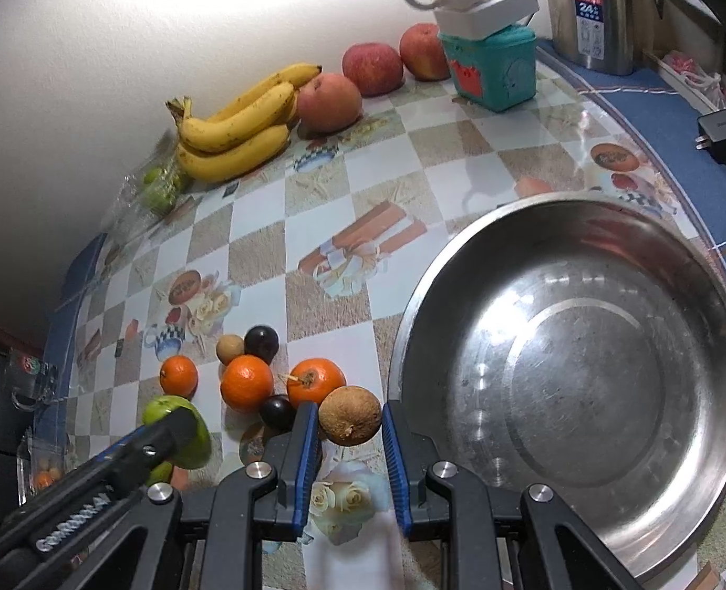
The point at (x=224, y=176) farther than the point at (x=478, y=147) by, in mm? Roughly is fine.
Approximately 104 mm
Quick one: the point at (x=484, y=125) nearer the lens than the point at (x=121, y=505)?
No
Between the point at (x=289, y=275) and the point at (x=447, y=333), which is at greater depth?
The point at (x=289, y=275)
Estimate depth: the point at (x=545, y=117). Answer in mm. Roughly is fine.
Approximately 248 mm
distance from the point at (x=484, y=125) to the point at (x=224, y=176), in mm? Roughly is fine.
Approximately 300 mm
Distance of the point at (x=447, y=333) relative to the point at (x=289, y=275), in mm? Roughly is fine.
Approximately 139 mm
